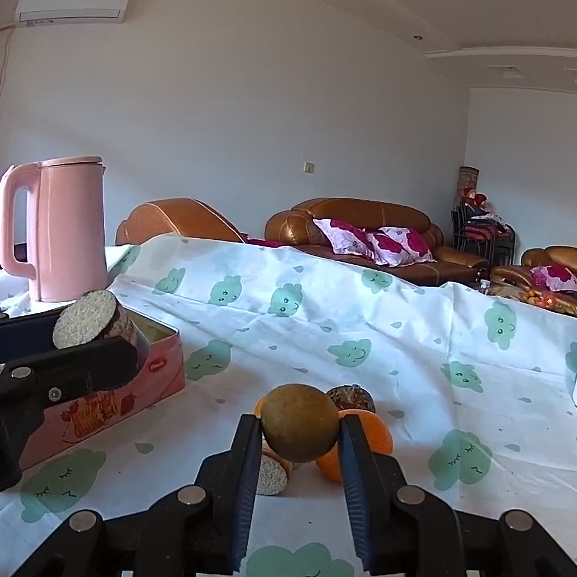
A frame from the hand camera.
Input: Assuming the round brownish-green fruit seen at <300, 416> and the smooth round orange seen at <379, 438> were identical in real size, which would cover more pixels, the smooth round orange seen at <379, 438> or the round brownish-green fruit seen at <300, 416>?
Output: the round brownish-green fruit
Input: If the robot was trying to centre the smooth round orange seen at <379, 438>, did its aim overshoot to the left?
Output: yes
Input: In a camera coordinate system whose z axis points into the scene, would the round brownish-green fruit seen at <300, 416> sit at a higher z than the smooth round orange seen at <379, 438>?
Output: no
